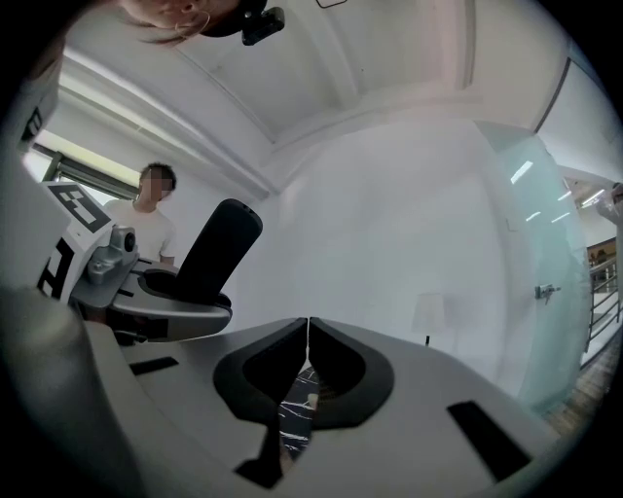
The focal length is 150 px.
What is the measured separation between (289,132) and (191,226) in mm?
1720

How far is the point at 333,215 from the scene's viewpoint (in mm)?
1046

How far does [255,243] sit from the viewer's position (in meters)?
1.36

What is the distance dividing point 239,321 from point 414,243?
1582 millimetres

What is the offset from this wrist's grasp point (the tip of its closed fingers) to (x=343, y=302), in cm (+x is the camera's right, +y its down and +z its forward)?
(19.9, 29.7, 77.5)

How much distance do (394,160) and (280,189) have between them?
1.02 metres

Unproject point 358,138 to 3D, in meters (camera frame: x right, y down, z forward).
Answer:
(0.404, -0.949, 1.089)

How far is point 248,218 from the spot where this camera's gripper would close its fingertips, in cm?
9.7

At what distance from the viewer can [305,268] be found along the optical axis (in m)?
1.06

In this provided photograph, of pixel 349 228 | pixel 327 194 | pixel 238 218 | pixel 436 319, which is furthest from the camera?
pixel 327 194

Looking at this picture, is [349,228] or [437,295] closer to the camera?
[437,295]

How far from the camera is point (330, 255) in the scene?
0.99 meters

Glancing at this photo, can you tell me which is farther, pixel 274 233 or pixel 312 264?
pixel 274 233

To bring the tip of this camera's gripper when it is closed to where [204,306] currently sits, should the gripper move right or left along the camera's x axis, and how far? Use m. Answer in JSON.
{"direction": "left", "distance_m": 0.095}

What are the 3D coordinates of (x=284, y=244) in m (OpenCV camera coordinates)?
(-0.229, -0.016, 1.192)

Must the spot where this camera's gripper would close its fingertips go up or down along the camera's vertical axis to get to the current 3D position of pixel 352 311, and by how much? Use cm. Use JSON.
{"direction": "down", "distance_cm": 34.7}

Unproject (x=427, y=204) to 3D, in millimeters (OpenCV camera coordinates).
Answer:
(718, -261, 762)

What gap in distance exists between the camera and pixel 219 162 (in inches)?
38.97

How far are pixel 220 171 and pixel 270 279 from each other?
3.404ft

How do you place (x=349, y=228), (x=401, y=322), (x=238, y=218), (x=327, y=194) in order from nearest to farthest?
(x=238, y=218), (x=401, y=322), (x=349, y=228), (x=327, y=194)

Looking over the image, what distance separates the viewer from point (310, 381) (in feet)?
1.61

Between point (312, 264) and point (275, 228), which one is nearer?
point (312, 264)

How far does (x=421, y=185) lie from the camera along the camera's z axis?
799 mm

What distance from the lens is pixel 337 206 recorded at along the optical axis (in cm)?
104.6

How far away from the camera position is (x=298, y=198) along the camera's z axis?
4.039 feet

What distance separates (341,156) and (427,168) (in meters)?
0.69

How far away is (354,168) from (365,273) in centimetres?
79.7
